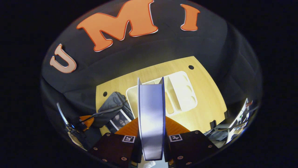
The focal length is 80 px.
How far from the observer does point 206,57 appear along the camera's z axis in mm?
629

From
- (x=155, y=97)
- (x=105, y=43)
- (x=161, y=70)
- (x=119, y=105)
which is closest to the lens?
(x=155, y=97)

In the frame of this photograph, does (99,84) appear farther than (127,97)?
Yes

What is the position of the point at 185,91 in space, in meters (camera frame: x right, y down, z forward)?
(0.192, 0.035, 0.361)

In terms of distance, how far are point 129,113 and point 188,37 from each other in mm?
725

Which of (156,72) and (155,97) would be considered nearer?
(155,97)

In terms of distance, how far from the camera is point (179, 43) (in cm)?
40.7

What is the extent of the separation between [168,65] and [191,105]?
0.446m

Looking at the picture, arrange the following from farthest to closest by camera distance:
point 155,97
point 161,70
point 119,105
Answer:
point 161,70
point 119,105
point 155,97

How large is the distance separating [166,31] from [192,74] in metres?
0.441

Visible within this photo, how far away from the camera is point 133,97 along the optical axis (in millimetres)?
441

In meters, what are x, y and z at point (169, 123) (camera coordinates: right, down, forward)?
(0.034, 0.072, 0.109)

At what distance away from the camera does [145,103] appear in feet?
0.362

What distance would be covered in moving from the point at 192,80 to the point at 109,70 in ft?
2.179

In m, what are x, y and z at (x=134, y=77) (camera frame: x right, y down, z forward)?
(-0.134, -0.080, 0.639)

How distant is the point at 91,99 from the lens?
700 mm

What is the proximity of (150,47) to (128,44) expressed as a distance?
0.469 feet

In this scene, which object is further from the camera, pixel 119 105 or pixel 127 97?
pixel 119 105

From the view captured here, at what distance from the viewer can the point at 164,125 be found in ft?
0.320

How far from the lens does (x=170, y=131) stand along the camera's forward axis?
84mm

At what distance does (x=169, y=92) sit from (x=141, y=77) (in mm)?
274

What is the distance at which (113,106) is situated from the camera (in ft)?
1.643

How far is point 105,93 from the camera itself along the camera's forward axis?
619 mm
